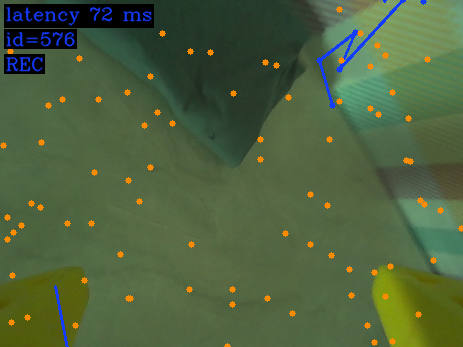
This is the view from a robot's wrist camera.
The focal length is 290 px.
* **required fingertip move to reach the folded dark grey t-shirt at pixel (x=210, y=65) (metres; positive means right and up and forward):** [-0.017, 0.047, 0.221]
